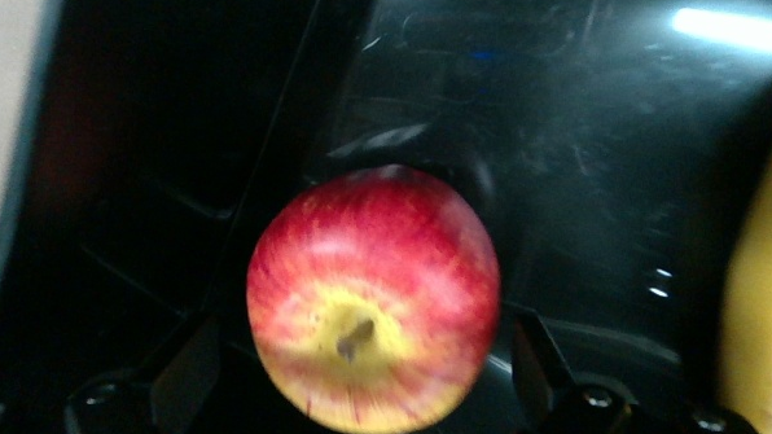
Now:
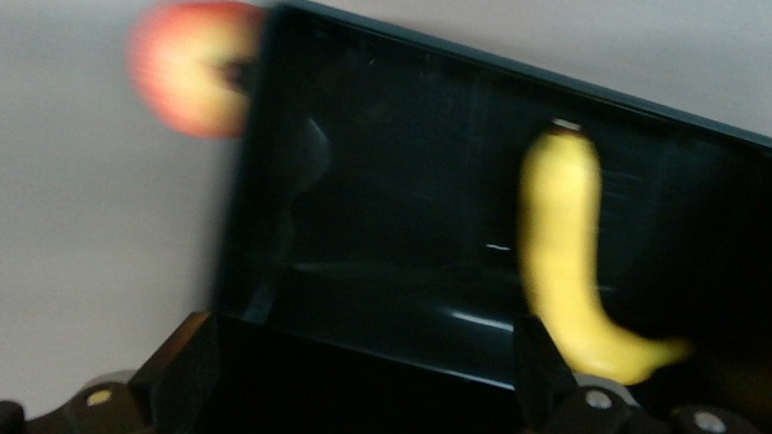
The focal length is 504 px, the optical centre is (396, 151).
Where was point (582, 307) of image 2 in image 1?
out of view
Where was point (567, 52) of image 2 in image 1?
out of view
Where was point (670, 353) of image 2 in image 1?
out of view
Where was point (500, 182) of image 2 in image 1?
[703, 167]
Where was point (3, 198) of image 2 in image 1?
out of view
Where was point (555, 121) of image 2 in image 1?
out of view
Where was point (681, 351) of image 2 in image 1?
out of view
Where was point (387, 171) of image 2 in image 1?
[485, 109]
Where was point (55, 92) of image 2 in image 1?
out of view
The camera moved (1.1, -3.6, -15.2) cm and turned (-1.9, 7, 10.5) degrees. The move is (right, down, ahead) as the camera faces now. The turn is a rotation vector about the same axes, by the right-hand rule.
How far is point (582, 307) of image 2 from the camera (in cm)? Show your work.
In image 1: out of view, so can't triangulate
Depth by eye ≈ 31.1 cm
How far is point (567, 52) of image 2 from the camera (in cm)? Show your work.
In image 1: out of view, so can't triangulate
Depth by eye ≈ 30.3 cm
